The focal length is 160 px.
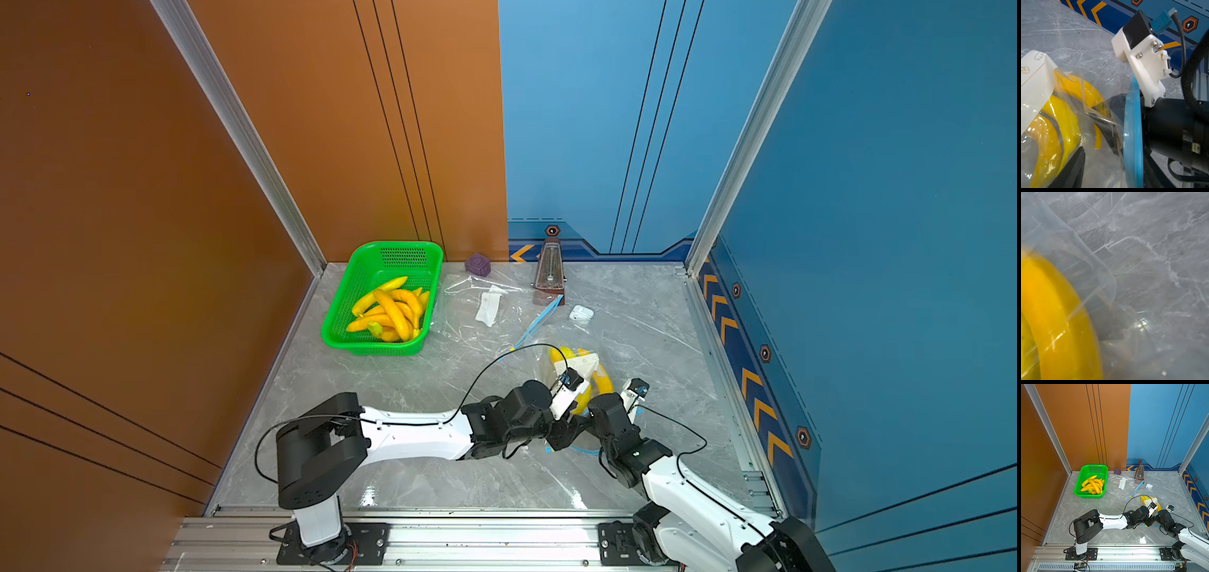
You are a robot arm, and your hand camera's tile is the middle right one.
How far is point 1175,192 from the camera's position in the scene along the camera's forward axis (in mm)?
171

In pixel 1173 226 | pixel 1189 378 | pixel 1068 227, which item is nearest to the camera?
pixel 1189 378

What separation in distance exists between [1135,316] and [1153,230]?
0.244ft

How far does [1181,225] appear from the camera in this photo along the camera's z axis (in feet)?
0.521

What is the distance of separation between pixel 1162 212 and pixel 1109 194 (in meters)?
0.059

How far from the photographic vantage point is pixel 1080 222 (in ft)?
0.587

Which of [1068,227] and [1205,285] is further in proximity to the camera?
[1068,227]

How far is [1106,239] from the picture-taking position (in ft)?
0.546

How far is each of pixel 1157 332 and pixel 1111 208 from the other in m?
0.122

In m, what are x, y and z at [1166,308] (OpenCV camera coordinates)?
(0.037, 0.016, 0.136)

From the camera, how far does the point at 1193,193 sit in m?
0.167

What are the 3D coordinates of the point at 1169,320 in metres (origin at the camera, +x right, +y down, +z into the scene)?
(0.038, 0.024, 0.133)

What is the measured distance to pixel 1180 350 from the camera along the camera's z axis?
0.411 ft

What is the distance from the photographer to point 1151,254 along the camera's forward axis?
15.4 centimetres

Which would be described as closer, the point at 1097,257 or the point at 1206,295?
the point at 1206,295

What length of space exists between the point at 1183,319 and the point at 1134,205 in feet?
0.361

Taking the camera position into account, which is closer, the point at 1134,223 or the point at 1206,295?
the point at 1206,295

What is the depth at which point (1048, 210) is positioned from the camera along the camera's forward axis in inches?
7.66

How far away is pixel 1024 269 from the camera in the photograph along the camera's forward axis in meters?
0.091

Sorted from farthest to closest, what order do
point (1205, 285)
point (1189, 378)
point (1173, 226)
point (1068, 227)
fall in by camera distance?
point (1068, 227), point (1173, 226), point (1205, 285), point (1189, 378)

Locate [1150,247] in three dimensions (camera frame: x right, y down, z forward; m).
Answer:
(0.028, -0.031, 0.156)

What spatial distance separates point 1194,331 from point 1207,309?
0.056 feet
